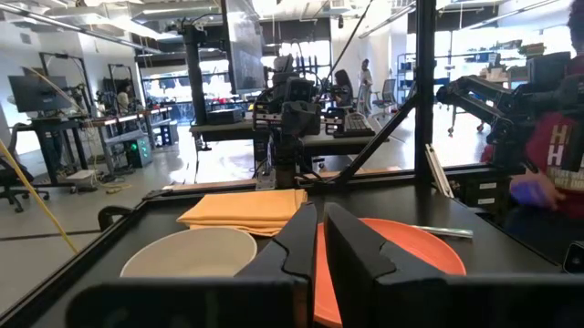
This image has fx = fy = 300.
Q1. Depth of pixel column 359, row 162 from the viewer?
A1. ~0.76m.

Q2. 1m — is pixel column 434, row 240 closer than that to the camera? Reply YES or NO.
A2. YES.

